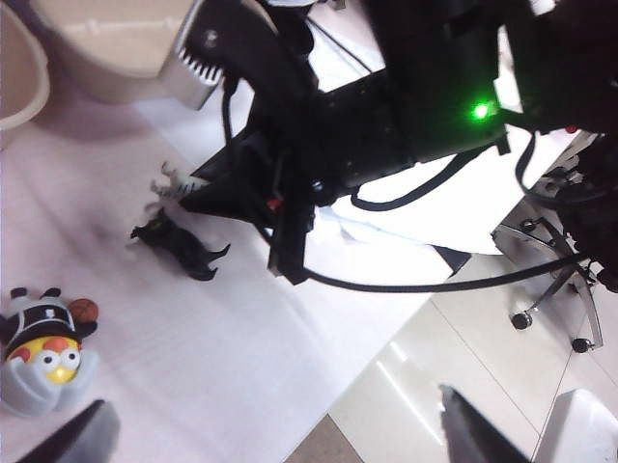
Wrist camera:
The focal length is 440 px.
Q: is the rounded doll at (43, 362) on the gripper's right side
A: No.
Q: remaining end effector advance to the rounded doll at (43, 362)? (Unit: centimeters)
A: Roughly 7.1 cm.
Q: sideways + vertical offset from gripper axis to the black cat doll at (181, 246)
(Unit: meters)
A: Left by 0.076 m; down by 0.060 m.
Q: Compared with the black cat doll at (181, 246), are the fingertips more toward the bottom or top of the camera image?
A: Bottom.
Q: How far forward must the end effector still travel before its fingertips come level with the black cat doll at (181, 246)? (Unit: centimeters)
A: Roughly 16.8 cm.
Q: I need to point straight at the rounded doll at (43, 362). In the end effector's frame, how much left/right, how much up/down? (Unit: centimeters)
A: Left by 10.8 cm; down by 6.0 cm.
